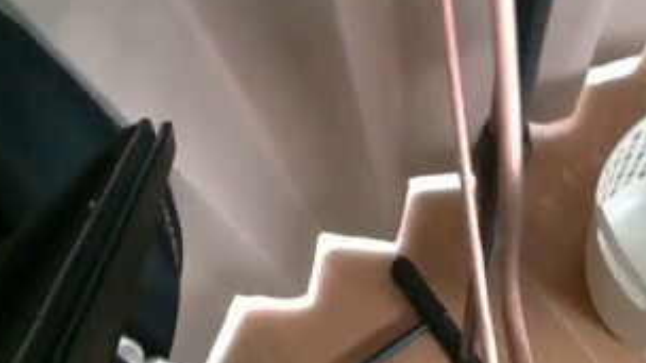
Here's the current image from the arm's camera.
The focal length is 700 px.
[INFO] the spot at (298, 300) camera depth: 1.224 m
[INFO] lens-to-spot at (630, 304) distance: 0.942 m
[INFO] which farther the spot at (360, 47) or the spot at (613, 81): the spot at (613, 81)
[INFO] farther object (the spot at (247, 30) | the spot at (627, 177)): the spot at (627, 177)
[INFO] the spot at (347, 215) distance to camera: 1.109 m
